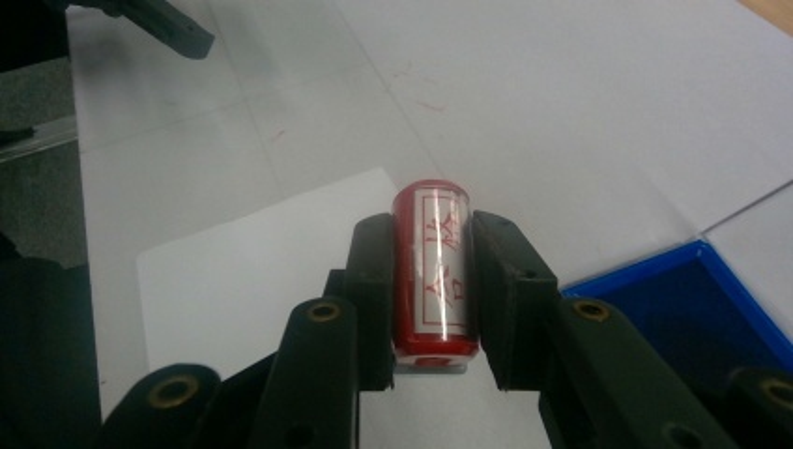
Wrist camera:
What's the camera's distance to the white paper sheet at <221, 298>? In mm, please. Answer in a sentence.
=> That's 205 mm.
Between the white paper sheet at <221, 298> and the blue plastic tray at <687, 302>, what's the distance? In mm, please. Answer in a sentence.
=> It comes to 225 mm.
